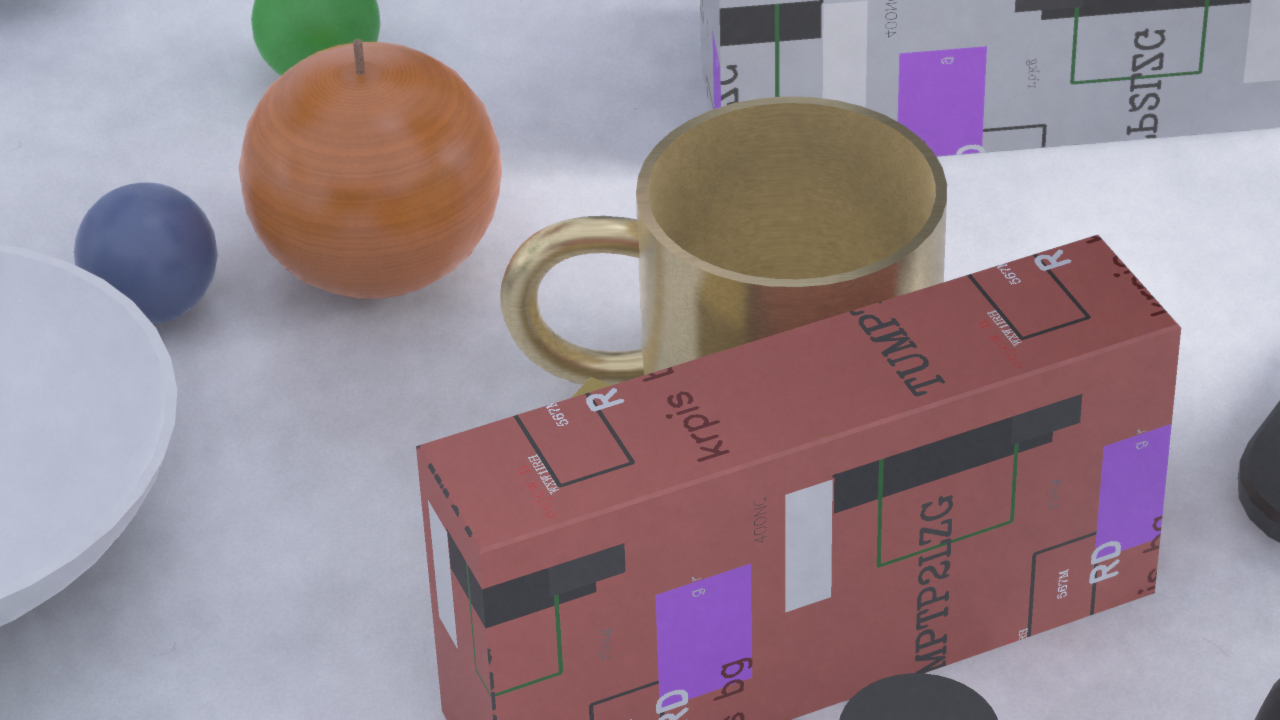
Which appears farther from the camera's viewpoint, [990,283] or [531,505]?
[990,283]

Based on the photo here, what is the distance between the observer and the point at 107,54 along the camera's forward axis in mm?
1042

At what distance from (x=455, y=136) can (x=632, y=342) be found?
7.6 centimetres

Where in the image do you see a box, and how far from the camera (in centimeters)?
[810,504], 77.3 centimeters

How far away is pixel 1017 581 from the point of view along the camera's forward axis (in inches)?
32.33

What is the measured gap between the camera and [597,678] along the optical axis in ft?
2.555

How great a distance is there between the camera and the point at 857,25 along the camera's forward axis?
955 mm

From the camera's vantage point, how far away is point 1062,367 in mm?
780

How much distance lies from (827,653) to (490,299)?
0.185 meters

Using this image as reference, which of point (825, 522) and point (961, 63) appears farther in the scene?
point (961, 63)

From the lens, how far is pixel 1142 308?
0.794 metres

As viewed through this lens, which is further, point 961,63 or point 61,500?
point 961,63

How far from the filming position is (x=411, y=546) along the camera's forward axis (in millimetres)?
869

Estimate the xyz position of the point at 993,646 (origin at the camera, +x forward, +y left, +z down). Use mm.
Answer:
(833, -88, 72)

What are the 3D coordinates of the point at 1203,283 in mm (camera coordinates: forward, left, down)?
(941, -159, -22)

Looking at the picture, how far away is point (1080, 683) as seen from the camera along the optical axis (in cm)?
82.5

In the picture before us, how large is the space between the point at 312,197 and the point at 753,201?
0.392ft

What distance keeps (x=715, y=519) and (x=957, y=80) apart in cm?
25.1
